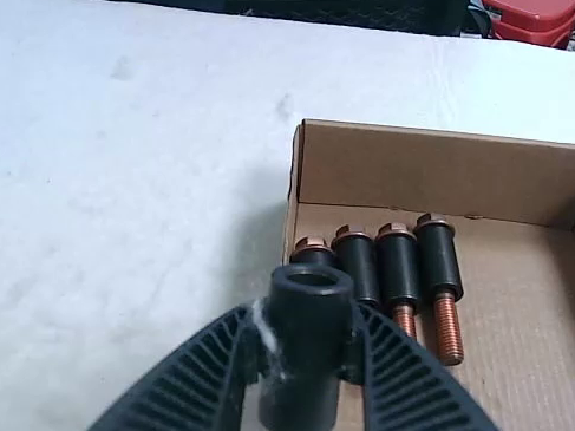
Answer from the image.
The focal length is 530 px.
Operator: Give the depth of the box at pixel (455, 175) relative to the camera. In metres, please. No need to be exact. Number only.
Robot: 0.25
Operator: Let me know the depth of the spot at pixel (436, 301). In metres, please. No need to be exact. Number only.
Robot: 0.22
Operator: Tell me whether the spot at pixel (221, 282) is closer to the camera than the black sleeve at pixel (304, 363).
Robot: no
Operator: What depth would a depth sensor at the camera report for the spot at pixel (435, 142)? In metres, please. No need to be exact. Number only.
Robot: 0.24
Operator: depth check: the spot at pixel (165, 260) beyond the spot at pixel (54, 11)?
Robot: no
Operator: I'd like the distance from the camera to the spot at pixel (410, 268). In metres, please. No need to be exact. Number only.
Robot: 0.22
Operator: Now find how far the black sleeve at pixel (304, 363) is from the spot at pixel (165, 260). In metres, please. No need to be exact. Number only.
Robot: 0.14
